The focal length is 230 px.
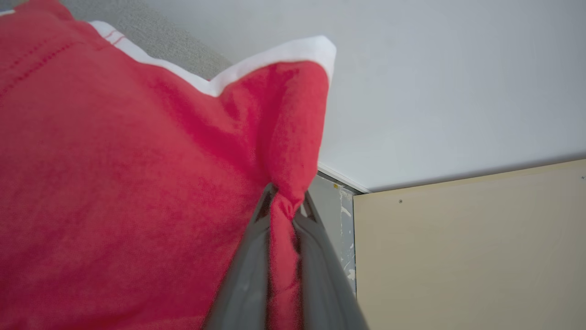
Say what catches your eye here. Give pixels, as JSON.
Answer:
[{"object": "beige panel", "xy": [466, 247]}, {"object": "garment", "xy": [138, 160]}]

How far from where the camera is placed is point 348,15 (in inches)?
12.79

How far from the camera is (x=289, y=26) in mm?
348

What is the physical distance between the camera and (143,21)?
0.664ft

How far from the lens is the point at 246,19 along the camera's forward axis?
1.102 feet

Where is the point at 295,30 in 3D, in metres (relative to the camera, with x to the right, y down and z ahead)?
(0.007, -0.209, 0.354)

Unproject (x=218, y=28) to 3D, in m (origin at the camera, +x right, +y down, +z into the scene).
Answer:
(-0.114, -0.210, 0.349)

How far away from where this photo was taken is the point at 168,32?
0.220 metres

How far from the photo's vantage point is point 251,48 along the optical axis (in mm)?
385

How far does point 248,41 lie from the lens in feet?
1.225

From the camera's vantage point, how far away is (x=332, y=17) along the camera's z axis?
0.332m
